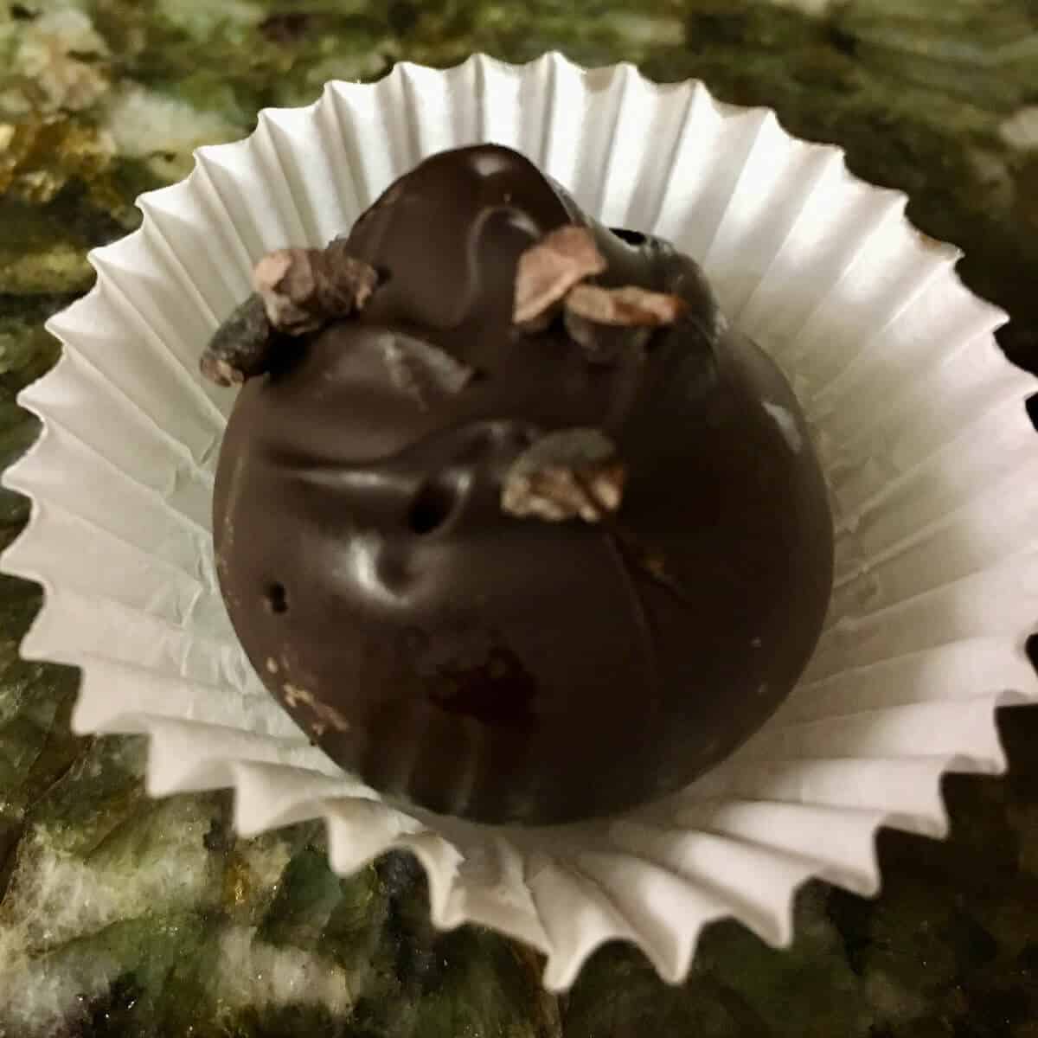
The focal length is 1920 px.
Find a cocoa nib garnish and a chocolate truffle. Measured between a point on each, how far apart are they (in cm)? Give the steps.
Cocoa nib garnish: at (286, 307), depth: about 8.9 cm
Chocolate truffle: at (515, 503), depth: about 8.2 cm
Gap across the image: about 1.4 cm
Depth gap = 8.9 - 8.2 = 0.7 cm
Total distance = sqrt(gap across the image^2 + depth gap^2) = sqrt(1.4^2 + 0.7^2) = 1.6 cm
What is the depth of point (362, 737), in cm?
9.2
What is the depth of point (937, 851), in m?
0.100
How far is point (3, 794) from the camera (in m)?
0.103
